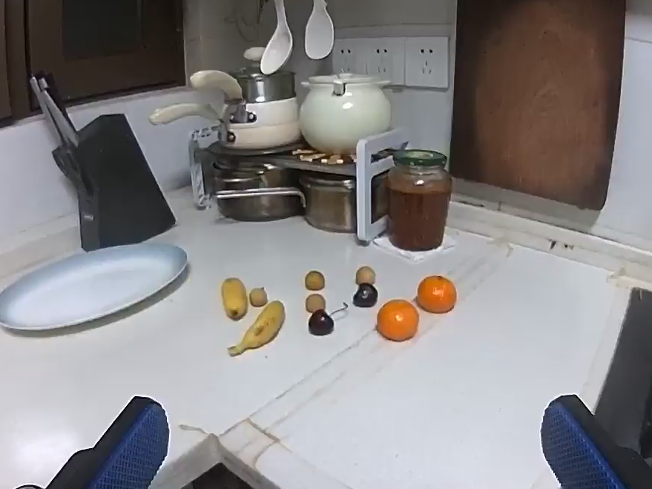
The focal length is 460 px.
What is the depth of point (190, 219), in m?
0.871
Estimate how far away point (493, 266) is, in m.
0.667
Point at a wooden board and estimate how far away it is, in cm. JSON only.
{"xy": [538, 34], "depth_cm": 58.1}
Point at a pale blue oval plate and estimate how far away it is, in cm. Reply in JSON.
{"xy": [81, 289], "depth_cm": 59.7}
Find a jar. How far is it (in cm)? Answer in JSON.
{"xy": [419, 182], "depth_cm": 66.8}
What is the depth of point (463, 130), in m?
0.718
